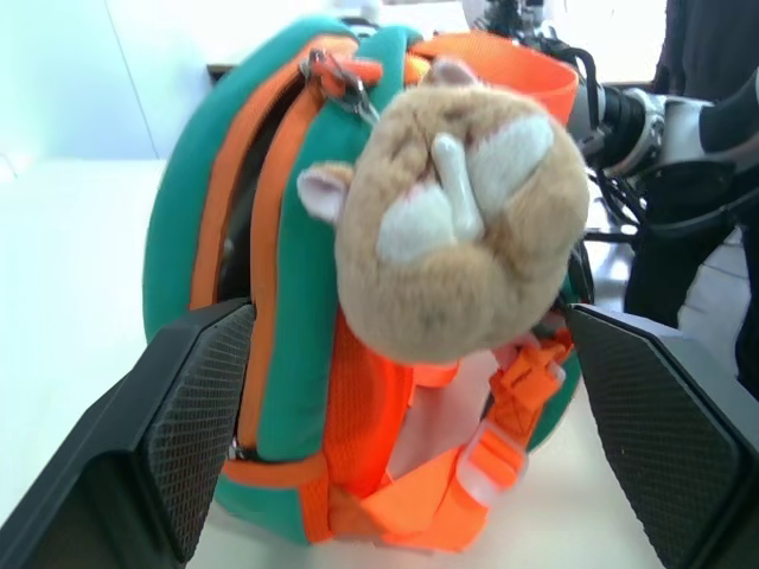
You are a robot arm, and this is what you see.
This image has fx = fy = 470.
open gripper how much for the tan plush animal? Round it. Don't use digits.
seven centimetres
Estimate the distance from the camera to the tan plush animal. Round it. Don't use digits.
eleven centimetres
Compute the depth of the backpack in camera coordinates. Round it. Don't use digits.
seventeen centimetres
